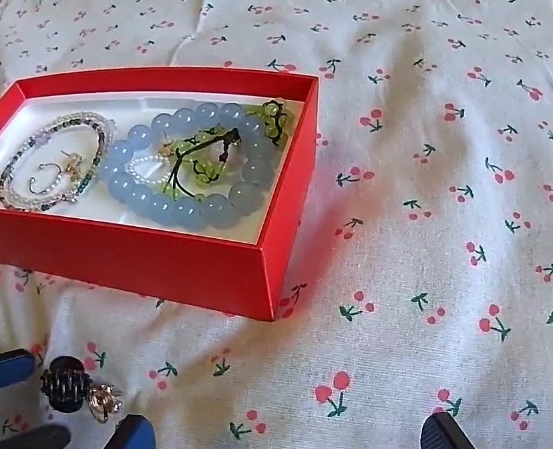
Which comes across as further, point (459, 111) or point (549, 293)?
point (459, 111)

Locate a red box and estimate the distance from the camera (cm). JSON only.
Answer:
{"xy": [127, 255], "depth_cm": 14.6}

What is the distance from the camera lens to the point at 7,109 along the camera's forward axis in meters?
0.198

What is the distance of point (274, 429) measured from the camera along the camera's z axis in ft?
0.454

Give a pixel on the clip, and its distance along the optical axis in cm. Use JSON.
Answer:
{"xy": [63, 385], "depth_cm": 14.9}

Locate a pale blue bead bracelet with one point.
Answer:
(188, 209)

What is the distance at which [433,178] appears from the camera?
190mm

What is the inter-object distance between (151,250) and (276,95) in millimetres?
90

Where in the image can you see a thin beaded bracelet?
[19,174]

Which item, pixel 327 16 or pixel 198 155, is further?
pixel 327 16

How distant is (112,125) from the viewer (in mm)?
189

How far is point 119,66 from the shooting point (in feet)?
0.892

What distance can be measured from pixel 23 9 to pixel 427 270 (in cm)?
48.3

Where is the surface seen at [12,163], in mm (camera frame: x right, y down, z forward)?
(-138, -39, 185)

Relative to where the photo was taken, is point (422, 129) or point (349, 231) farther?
point (422, 129)

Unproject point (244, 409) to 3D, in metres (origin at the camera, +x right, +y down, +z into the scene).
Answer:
(-0.013, 0.070, 0.145)

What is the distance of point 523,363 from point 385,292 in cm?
6.7

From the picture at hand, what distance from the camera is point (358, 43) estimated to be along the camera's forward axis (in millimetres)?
250

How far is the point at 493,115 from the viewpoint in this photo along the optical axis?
0.207m

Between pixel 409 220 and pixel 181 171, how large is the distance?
0.101 metres

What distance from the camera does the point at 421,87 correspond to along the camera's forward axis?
0.714 feet
